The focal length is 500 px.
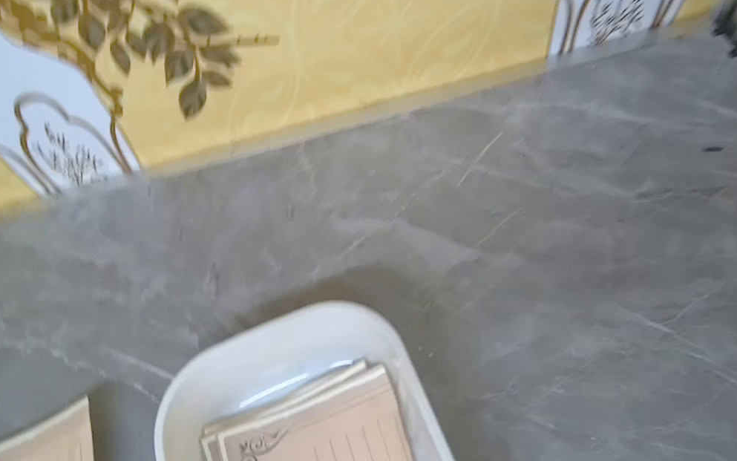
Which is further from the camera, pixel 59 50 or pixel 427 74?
pixel 427 74

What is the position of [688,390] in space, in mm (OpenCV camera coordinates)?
(211, 102, 344)

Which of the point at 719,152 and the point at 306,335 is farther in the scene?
the point at 719,152

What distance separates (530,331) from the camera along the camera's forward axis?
1.238 feet

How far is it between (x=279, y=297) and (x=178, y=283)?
0.317 ft

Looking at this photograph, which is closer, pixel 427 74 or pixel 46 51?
pixel 46 51

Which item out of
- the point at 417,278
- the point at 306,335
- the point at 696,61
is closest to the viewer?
the point at 306,335

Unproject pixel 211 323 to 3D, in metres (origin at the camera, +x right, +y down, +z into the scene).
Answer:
(-0.133, 0.074, 0.407)

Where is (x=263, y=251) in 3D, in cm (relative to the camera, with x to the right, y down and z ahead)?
(-9.5, 1.9, 44.3)

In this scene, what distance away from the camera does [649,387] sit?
34.7cm

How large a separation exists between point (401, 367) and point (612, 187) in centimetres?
24.3

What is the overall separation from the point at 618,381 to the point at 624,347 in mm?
25

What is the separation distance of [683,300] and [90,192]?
537 mm

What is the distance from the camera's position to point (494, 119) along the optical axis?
1.645 ft

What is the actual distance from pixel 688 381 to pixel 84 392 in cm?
44.9

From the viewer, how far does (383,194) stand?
465mm

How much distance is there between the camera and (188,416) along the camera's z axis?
1.031 ft

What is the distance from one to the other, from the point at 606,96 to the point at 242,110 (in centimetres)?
34.4

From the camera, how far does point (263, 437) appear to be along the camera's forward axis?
346mm

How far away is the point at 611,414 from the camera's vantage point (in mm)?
339

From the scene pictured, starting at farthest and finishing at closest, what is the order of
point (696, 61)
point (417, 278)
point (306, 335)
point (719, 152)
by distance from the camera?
point (696, 61) → point (719, 152) → point (417, 278) → point (306, 335)

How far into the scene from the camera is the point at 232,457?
340mm

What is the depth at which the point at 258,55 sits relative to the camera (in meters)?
0.48
